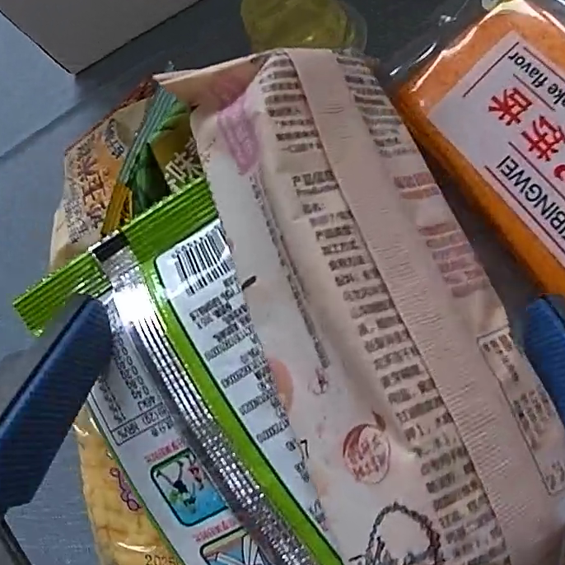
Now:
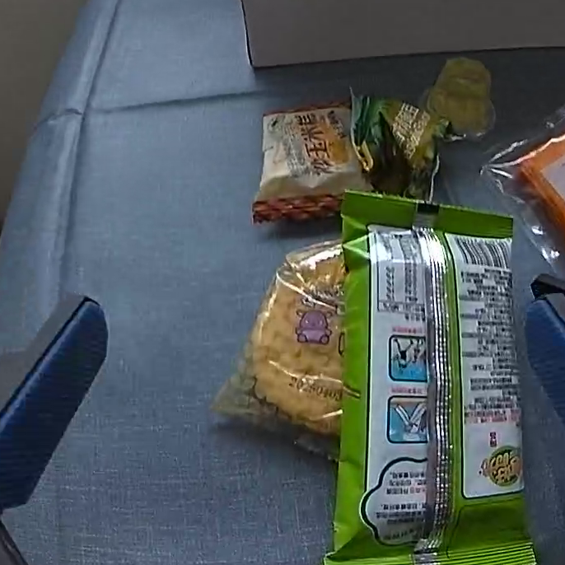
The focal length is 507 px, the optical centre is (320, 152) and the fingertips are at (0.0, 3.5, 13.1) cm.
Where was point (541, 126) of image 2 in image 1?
[432, 26]
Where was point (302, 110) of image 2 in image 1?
[91, 131]
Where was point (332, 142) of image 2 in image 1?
[108, 170]
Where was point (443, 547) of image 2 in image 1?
out of view
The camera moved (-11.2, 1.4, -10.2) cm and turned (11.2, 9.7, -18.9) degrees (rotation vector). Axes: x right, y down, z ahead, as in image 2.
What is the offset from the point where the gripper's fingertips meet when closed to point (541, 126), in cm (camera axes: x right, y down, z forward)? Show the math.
Same point in image 1: (432, 26)
Lens distortion: large, but it mostly cancels out here
With the camera's turn undone = (432, 26) rotated by (-11.2, -9.7, 18.9) degrees = (361, 155)
Parallax in x = 361 − 541 = -180 px
Pixels from centre = 361 − 320 = 41 px
Depth = (focal length × move right − pixels from centre × move ahead) / parallax = (507 × (-11.2) − 41 × (-10.2)) / (-180) = (-5678.4 − (-418.2)) / (-180) = -5260.2 / (-180) = 29.2 cm
Right of the camera ≈ 13.7 cm
Down from the camera ≈ -1.6 cm
Offset = (right, down, depth) − fingertips = (13.7, -1.6, 29.2) − (0.0, 3.5, 13.1) = (13.7, -5.1, 16.1) cm
Would closing now pinch that exact spot? no
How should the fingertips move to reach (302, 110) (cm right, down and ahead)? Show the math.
Same point in image 1: (91, 131)
Lens distortion: large, but it mostly cancels out here
With the camera's turn undone = (91, 131) rotated by (-11.2, -9.7, 18.9) degrees = (-15, 136)
Parallax in x = -15 − 302 = -317 px
Pixels from centre = -15 − 320 = -335 px
Depth = (focal length × move right − pixels from centre × move ahead) / parallax = (507 × (-11.2) − (-335) × (-10.2)) / (-317) = (-5678.4 − 3417) / (-317) = -9095.4 / (-317) = 28.7 cm
Right of the camera = (x − centre x) × depth / focal length = (302 − 320) × 28.7 / 507 = -1.0 cm
Down from the camera = (y − centre y) × depth / focal length = (110 − 152) × 28.7 / 507 = -2.4 cm
Offset = (right, down, depth) − fingertips = (-1.0, -2.4, 28.7) − (0.0, 3.5, 13.1) = (-1.0, -5.9, 15.6) cm
Would closing now pinch that exact spot? no
